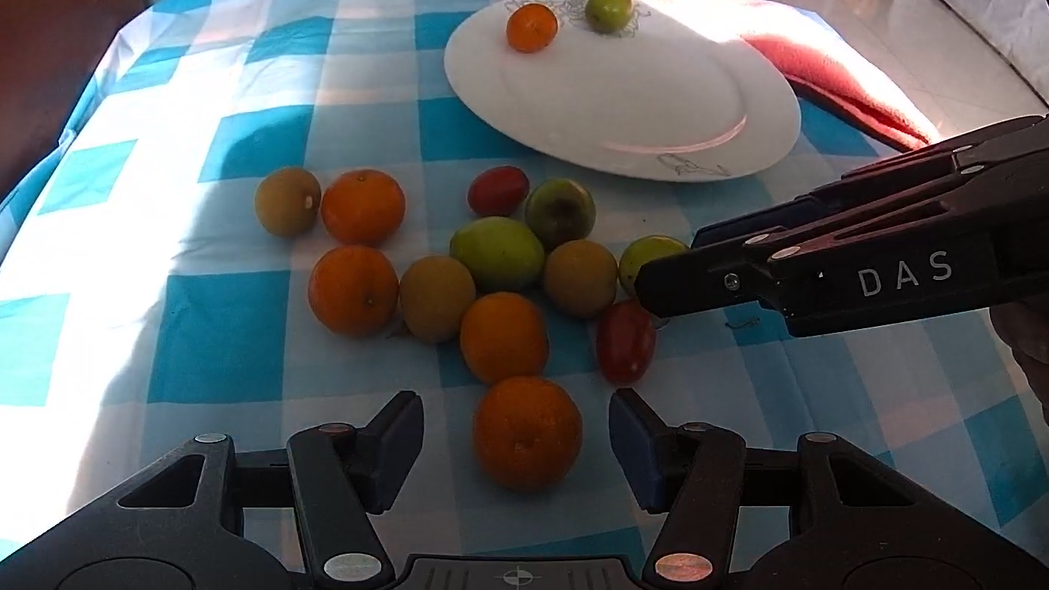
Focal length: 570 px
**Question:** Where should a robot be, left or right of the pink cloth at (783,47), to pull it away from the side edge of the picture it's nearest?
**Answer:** Left

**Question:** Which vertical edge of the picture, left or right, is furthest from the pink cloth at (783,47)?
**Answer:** Left

